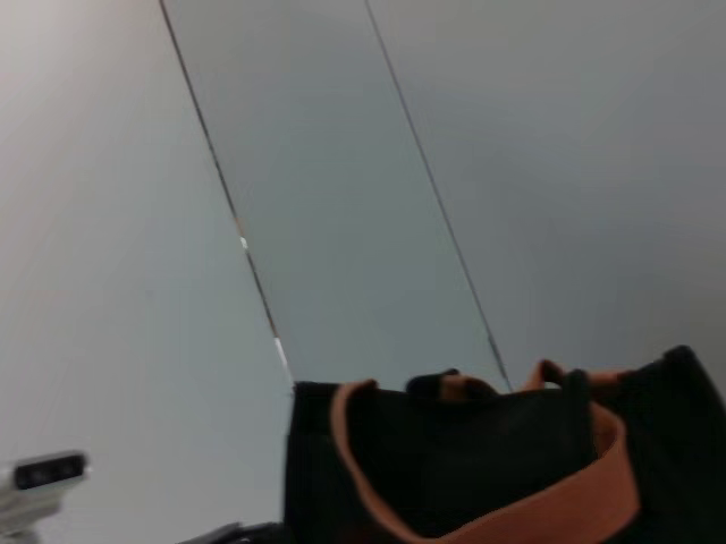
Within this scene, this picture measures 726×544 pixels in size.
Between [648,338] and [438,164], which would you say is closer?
[648,338]

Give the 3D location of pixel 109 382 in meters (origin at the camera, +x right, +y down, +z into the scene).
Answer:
(-0.324, 0.136, 0.859)

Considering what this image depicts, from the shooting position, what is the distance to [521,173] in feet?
2.22

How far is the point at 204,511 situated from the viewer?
2.920 feet

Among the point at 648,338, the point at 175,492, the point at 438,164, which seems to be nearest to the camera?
the point at 648,338

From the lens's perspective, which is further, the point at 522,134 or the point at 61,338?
the point at 61,338

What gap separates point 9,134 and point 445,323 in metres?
0.59

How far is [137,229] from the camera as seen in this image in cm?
92.6

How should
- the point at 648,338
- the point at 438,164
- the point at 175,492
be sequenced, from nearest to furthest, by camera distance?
the point at 648,338
the point at 438,164
the point at 175,492

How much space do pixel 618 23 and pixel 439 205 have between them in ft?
0.84

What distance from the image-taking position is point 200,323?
3.101ft

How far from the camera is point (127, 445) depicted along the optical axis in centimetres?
85.4

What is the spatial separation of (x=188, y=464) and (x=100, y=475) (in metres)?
0.11

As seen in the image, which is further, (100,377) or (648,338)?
(100,377)

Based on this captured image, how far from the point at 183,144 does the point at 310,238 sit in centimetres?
24.9

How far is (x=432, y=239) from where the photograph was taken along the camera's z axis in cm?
76.9

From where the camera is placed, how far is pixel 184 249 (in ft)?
3.14

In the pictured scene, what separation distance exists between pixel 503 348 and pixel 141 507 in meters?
0.48

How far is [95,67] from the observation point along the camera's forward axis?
3.106 ft

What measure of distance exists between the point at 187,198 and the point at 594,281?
23.18 inches

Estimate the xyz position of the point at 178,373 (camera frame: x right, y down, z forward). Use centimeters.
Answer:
(-25.3, 13.2, 91.1)

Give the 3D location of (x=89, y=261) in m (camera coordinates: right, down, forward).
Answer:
(-0.357, -0.016, 0.879)

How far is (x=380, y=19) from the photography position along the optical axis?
30.28 inches
